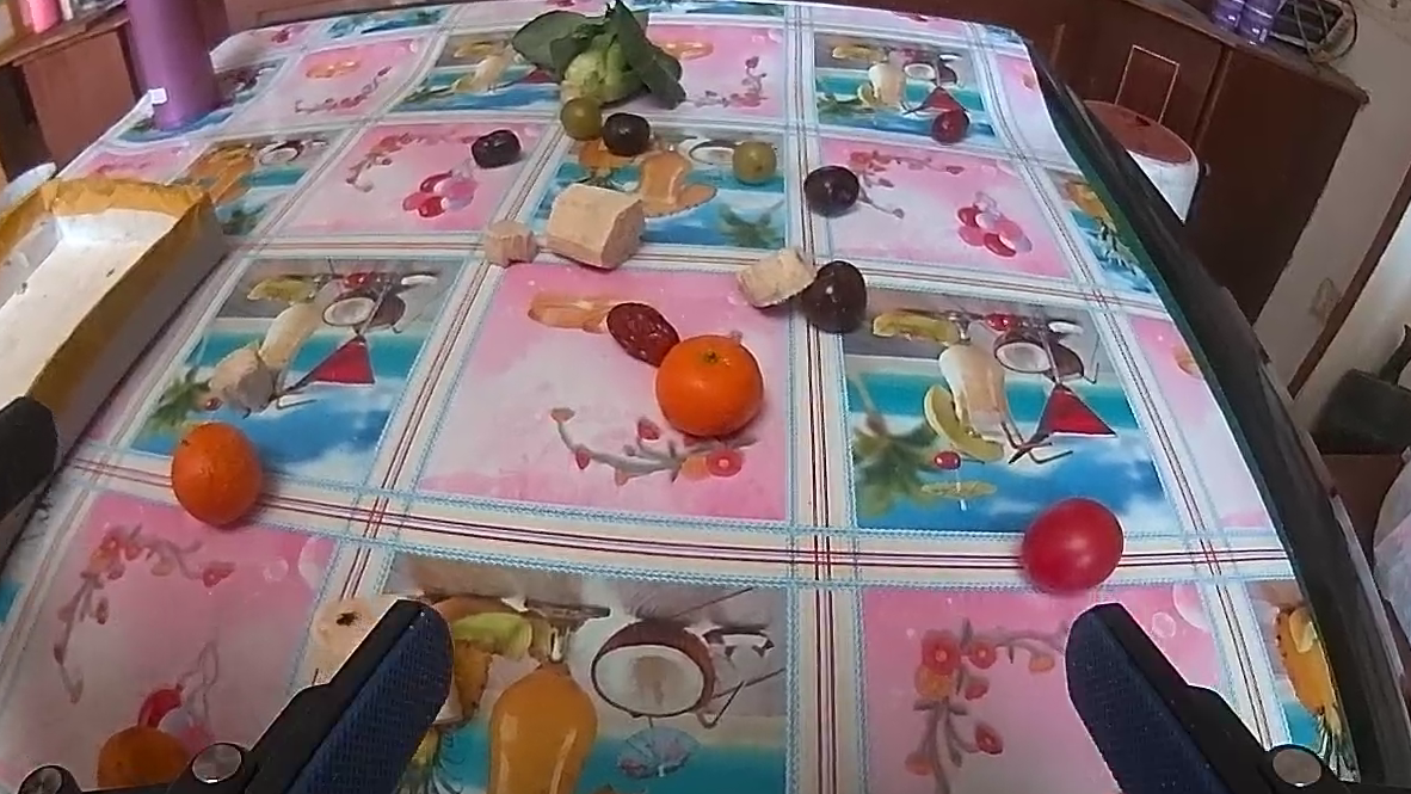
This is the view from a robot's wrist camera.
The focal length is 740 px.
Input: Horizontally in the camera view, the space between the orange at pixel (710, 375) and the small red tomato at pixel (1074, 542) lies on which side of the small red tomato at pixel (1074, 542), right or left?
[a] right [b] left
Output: [b]
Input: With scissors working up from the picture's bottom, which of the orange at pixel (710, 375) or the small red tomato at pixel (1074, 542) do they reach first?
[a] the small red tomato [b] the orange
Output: [a]
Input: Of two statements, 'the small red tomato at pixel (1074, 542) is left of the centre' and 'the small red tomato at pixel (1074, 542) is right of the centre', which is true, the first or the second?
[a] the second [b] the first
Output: [a]
